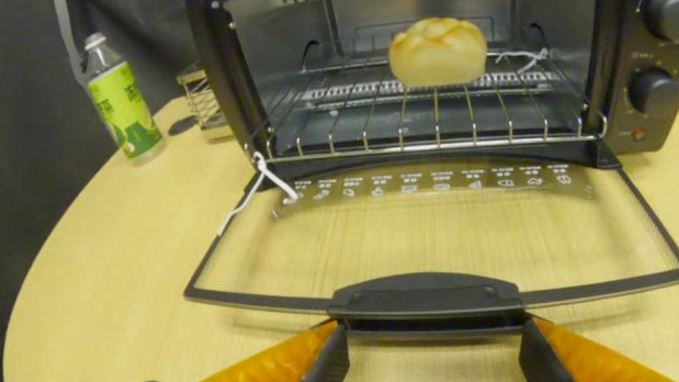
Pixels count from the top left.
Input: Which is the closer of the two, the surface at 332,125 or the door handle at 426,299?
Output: The door handle at 426,299.
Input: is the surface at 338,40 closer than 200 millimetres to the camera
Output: Nope.
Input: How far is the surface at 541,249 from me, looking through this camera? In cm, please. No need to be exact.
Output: 19 centimetres.
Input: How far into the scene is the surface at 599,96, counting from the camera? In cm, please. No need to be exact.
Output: 18 centimetres.
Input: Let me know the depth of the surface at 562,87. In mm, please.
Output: 234 millimetres.
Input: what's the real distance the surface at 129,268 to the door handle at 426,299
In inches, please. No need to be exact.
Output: 11 inches.
